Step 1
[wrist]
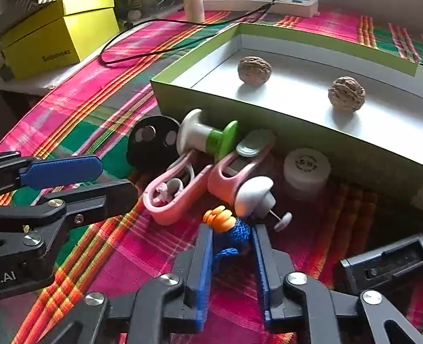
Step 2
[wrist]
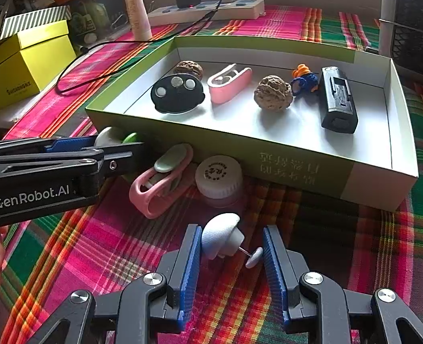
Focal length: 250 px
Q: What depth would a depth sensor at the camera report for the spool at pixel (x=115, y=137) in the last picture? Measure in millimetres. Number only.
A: 176
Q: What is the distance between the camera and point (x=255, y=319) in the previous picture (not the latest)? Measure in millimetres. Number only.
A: 101
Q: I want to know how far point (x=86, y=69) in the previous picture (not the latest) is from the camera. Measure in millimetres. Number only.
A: 331
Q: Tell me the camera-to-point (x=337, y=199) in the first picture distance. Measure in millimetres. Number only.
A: 131
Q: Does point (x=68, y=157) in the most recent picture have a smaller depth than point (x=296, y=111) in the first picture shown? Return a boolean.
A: true
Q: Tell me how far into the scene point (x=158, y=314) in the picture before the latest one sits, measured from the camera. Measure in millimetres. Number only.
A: 63
